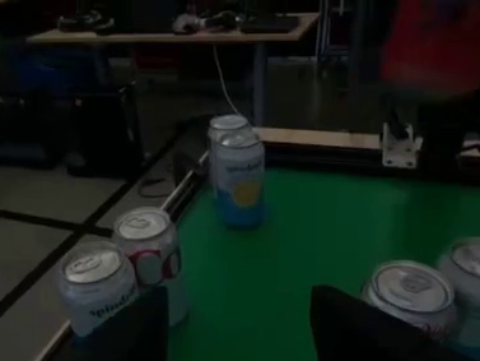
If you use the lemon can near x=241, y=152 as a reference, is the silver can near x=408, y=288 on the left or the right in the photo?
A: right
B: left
A
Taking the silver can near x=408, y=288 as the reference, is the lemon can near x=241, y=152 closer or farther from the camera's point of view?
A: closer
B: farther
B
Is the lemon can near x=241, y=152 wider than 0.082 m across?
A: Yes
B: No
B
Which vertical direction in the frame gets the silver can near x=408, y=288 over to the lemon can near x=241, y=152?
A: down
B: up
B
